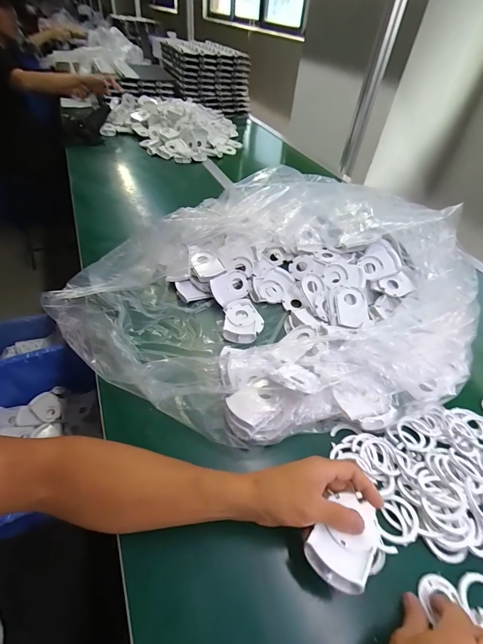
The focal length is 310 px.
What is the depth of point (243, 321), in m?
0.577
